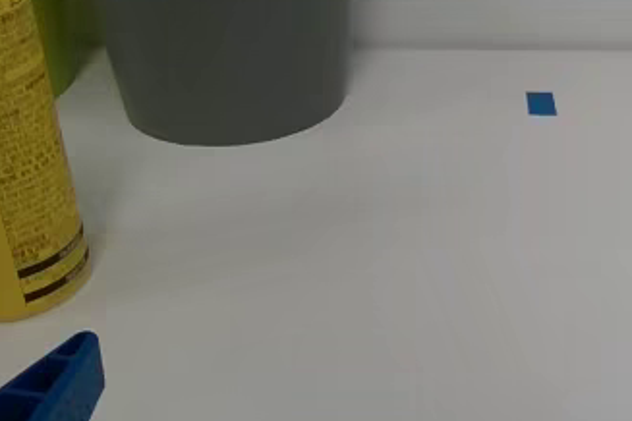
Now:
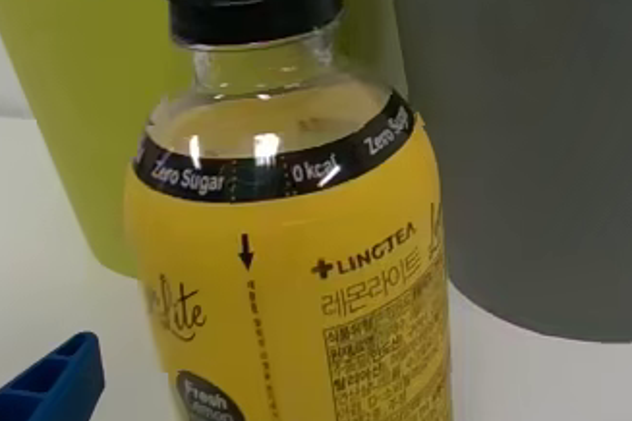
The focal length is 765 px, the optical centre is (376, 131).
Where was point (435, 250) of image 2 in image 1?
[16, 4]
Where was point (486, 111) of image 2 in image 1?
out of view
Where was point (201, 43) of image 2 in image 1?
out of view
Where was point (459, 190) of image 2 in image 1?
[119, 46]
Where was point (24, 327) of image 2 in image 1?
out of view
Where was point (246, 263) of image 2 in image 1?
out of view
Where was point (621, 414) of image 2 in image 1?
[221, 177]
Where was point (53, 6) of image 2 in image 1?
out of view
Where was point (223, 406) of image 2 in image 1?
out of view
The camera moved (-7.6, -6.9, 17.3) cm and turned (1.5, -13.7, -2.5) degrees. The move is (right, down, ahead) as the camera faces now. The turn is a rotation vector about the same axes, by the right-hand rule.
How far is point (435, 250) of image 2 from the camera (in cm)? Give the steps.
Same point in image 1: (16, 4)
Lens distortion: small
Without the rotation = (16, 4) rotated by (-1.5, 13.7, 2.5) degrees = (226, 23)
Parallax in y = 23 - 250 = -227 px
Pixels from centre = 23 - 131 = -108 px
Depth = (focal length × move down - pixels from centre × move ahead) / parallax = (765 × (-6.9) - (-108) × 17.3) / (-227) = (-5278.5 - (-1868.4)) / (-227) = -3410.1 / (-227) = 15.0 cm
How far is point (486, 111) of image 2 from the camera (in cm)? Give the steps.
Same point in image 1: out of view, so can't triangulate
Estimated depth ≈ 29.1 cm
